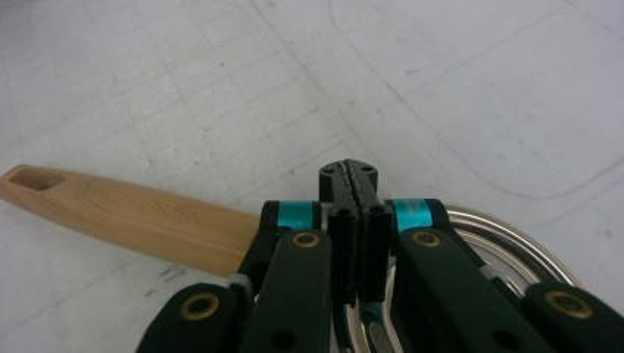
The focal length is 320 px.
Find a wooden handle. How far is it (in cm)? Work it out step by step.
Pixel: (139, 214)
Edges: (118, 244), (133, 184)
Size in pixels = sqrt((133 - 118)^2 + (244 - 184)^2) = 62 px
Actual size: about 2.3 cm
Depth = focal length * actual size / size in pixels = 320 * 2.3 / 62 = 11.9 cm
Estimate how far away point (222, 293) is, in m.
0.058
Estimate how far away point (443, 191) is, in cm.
11.6
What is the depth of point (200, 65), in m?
0.152
